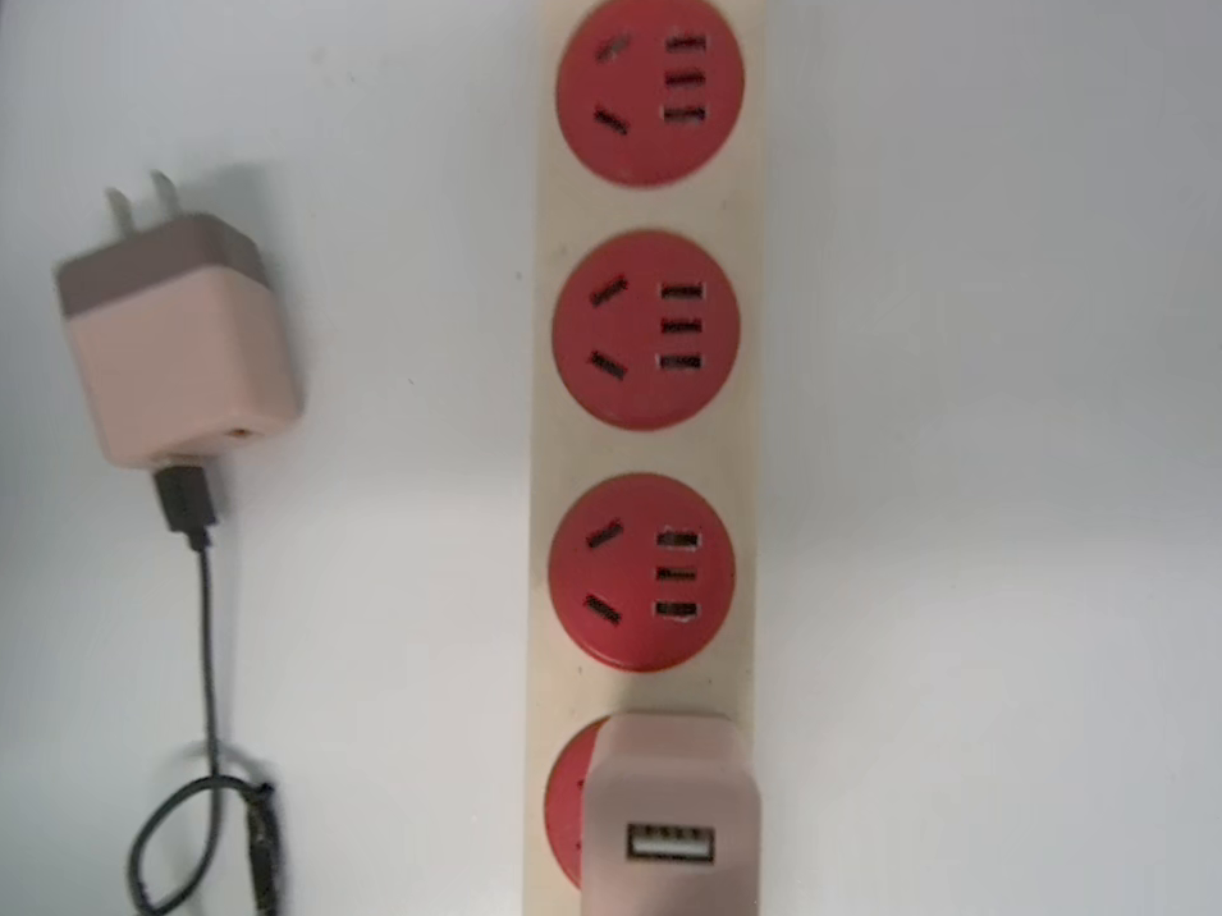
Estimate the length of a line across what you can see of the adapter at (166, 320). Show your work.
Physical span ≈ 4.5 cm
Edges: (72, 350), (270, 288)
Span in pixels = √((270 − 72)² + (350 − 288)²) = 207 px
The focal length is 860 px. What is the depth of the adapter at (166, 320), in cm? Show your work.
Distance from the camera = focal length × physical span / span in pixels = 860 × 4.5 / 207 = 18.7 cm
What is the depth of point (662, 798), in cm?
12.5
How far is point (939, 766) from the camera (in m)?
0.19
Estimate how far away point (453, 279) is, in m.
0.21
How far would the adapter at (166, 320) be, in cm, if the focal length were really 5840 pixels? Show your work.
Distance from the camera = focal length × physical span / span in pixels = 5840 × 4.5 / 207 = 127.0 cm
